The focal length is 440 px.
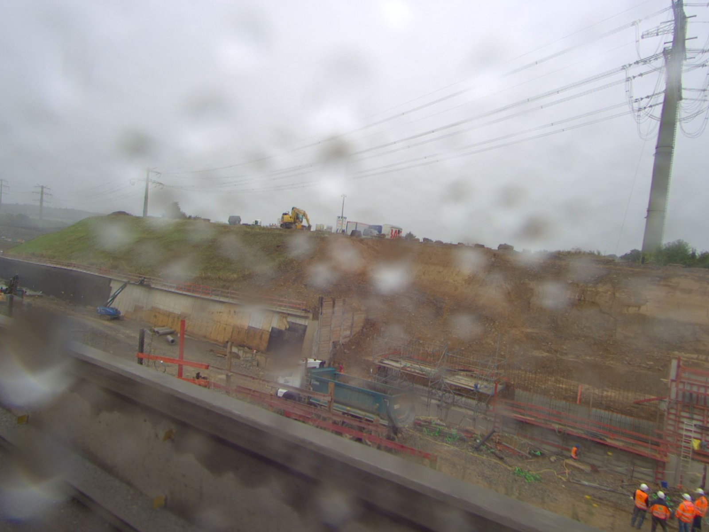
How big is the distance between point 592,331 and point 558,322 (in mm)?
3426

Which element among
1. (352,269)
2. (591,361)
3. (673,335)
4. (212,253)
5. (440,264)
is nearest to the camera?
(591,361)

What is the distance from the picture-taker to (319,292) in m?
50.7

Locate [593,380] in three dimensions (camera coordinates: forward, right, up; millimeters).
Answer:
(39986, 21669, -9995)

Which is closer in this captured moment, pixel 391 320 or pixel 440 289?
pixel 391 320

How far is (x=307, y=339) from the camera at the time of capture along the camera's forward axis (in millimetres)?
44634

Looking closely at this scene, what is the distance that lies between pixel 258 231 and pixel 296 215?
8062 millimetres

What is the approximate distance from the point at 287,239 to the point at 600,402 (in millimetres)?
46250

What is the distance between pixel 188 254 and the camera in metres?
73.9

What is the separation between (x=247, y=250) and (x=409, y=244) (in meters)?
24.9

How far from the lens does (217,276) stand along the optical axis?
61486 mm

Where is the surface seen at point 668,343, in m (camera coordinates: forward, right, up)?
(44.56, 31.61, -7.55)

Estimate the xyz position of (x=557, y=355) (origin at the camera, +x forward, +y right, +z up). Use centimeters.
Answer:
(4374, 2015, -858)

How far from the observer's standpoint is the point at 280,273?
57193 mm

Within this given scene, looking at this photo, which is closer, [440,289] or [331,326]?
[331,326]

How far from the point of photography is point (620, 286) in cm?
5241

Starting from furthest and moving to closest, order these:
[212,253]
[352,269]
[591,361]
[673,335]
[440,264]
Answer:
[212,253] > [440,264] > [352,269] > [673,335] > [591,361]

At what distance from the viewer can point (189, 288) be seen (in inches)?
2243

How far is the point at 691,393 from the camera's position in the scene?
88.5 feet

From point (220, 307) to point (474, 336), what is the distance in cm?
3035

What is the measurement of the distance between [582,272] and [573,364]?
59.6 ft

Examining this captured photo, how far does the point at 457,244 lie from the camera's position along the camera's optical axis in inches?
2548
